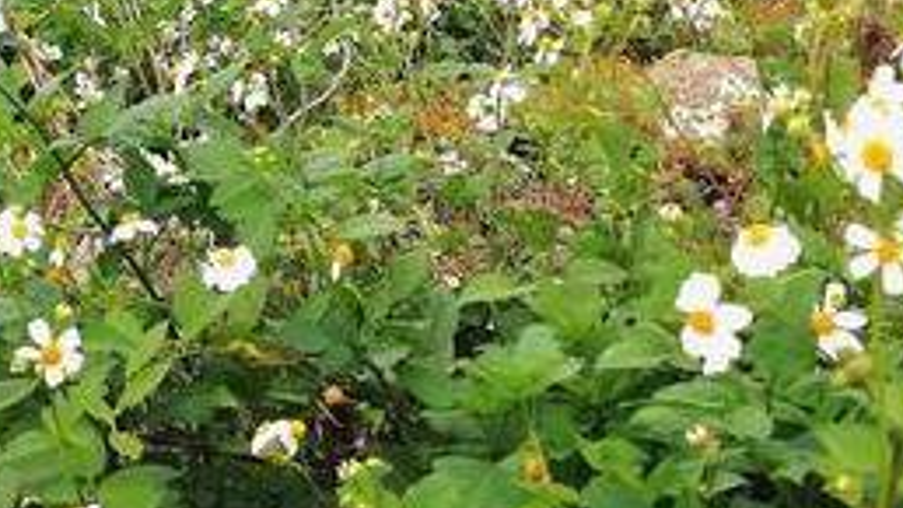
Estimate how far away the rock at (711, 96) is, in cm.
336.1
